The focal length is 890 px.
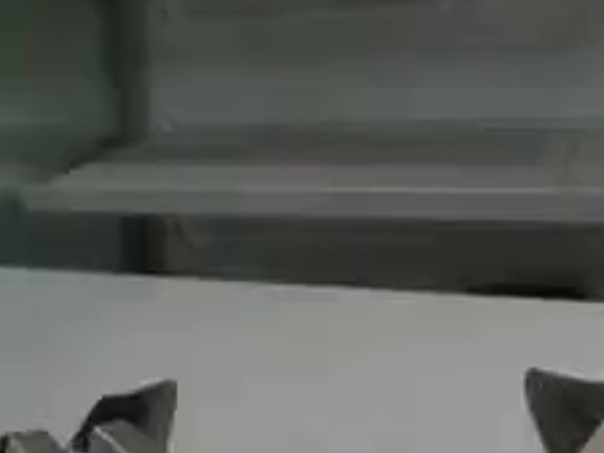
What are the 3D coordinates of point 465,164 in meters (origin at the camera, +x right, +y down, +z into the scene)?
(0.225, -0.085, 1.211)

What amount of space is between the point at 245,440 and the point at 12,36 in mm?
1039

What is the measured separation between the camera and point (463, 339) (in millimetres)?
549

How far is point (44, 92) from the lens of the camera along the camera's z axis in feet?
4.62

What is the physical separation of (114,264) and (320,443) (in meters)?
1.19

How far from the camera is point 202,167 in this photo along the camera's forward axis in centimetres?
135.2

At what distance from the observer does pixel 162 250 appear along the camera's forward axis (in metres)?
1.67

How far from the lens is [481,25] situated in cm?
137.1

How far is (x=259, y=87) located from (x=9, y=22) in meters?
0.42

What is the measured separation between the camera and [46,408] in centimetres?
51.9

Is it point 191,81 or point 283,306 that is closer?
point 283,306

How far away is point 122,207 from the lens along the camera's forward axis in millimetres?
1279

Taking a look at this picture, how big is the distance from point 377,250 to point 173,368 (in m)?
0.98

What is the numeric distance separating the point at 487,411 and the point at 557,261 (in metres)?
0.99

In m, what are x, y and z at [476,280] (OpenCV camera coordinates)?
(0.288, 0.088, 1.460)

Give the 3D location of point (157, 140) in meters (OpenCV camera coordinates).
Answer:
(-0.253, -0.151, 1.570)

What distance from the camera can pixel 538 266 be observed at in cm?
141.6

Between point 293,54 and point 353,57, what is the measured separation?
105mm

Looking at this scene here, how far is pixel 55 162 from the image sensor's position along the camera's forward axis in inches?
56.42
